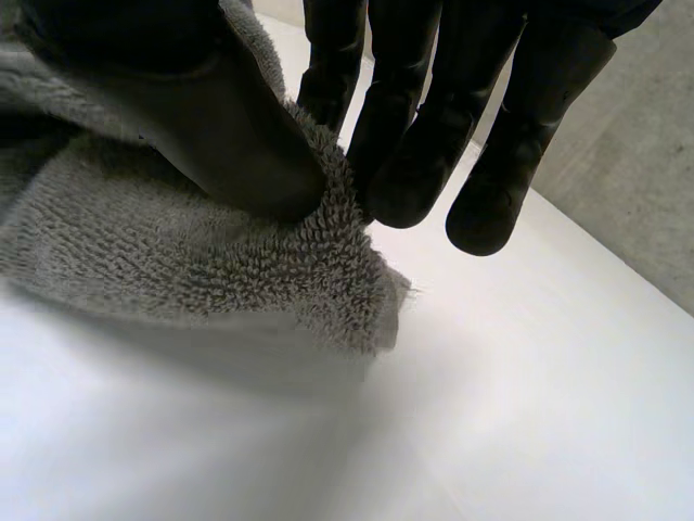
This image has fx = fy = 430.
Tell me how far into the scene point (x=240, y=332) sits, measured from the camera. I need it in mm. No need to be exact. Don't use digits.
two hundred four millimetres
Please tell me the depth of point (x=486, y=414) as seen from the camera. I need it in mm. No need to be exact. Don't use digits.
two hundred forty-one millimetres
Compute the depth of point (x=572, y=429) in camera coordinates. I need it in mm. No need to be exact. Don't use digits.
two hundred sixty-six millimetres
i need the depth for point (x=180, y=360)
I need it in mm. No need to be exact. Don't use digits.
one hundred eighty millimetres
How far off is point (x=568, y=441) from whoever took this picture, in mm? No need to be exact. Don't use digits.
two hundred fifty-six millimetres
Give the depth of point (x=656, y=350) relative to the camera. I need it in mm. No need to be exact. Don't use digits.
four hundred twenty-two millimetres
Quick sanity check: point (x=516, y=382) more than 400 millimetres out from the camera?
no
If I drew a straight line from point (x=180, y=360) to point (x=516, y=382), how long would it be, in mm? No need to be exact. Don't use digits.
two hundred eight millimetres
